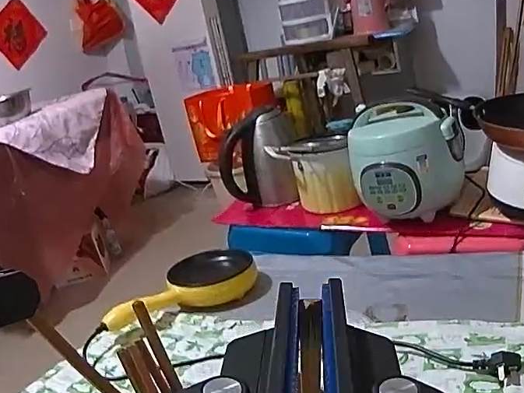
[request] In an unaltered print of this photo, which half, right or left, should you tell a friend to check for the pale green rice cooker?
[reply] Right
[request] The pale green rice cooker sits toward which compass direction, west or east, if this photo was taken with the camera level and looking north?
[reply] East
